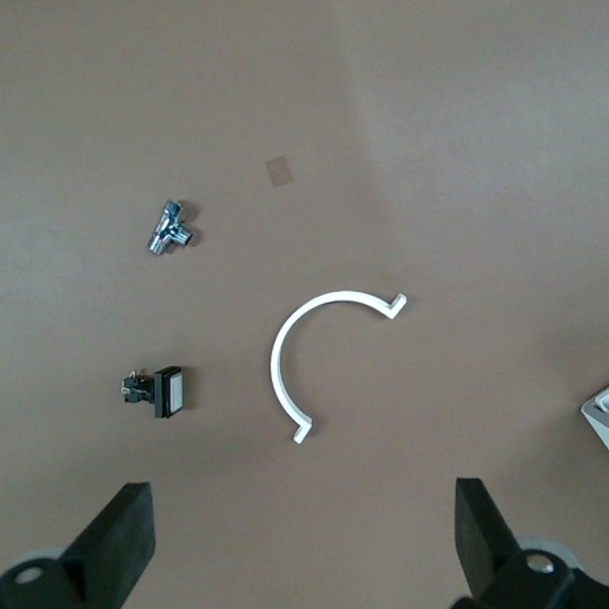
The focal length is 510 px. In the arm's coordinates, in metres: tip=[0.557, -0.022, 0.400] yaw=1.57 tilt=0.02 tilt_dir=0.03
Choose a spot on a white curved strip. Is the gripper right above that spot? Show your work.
White curved strip: pixel (279, 350)
Spot straight below the gripper: (329, 313)
Offset right in the image: about -0.055 m
Offset up in the image: about -0.037 m
Image right, in the arm's axes = (cos(yaw), sin(yaw)) = (cos(1.57), sin(1.57)) = (0.001, 1.000)
Image up, in the arm's axes = (-sin(yaw), cos(yaw)) = (-1.000, 0.001)
Move = offset right * image right + offset up * image up = -0.055 * (0.001, 1.000) + (-0.037) * (-1.000, 0.001) = (0.037, -0.055) m
New position = tip + move = (0.557, -0.022) + (0.037, -0.055) = (0.594, -0.077) m
Length of the move = sqrt(0.037^2 + (-0.055)^2) = 0.066 m
Lined up (within 0.02 m)? 0.066 >= 0.02, so no
